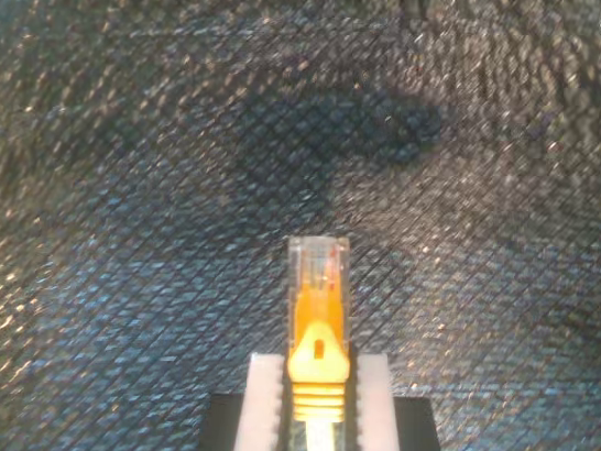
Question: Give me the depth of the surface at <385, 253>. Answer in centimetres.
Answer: About 38.7 cm

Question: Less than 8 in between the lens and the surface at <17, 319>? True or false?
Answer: False

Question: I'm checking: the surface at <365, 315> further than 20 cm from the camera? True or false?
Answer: True

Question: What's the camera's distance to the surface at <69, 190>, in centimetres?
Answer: About 40.5 cm

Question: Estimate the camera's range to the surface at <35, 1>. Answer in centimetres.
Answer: About 40.5 cm

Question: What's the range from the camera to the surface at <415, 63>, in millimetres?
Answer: About 389 mm

